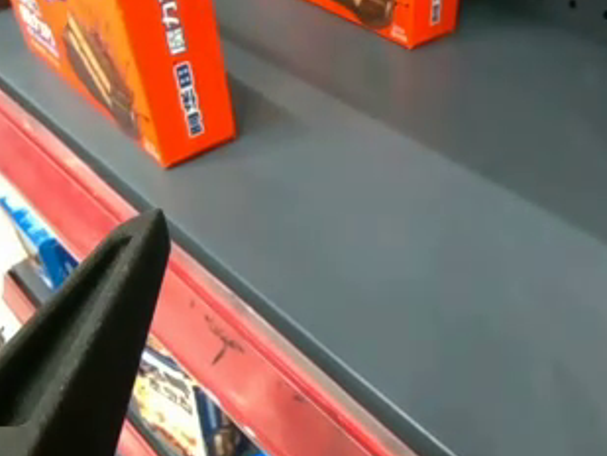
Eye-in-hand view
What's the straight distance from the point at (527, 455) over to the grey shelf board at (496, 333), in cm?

The distance is about 5.3 cm.

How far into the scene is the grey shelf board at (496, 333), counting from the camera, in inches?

It's roughly 9.7 in from the lens.

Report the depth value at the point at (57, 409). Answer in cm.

Maybe 8.2 cm.

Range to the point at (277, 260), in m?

Close to 0.287 m.

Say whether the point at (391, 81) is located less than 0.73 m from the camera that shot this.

yes

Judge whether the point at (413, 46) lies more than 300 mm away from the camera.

yes

